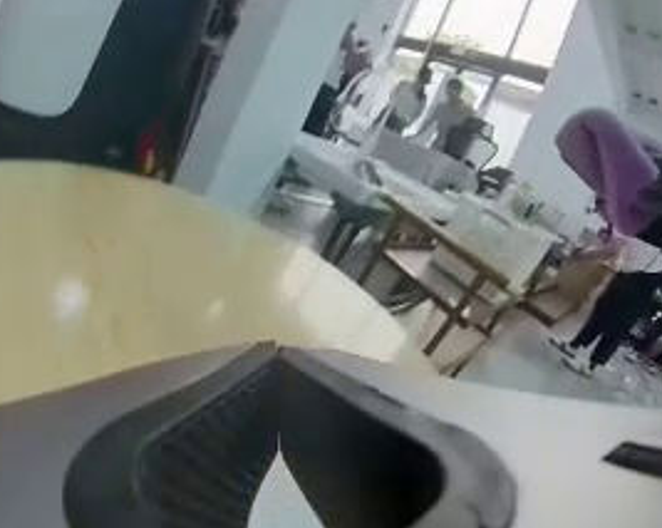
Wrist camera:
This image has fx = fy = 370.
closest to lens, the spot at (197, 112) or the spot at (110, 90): The spot at (110, 90)
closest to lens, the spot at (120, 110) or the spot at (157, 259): The spot at (157, 259)
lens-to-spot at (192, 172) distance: 95.5 centimeters
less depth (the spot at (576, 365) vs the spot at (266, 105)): The spot at (266, 105)
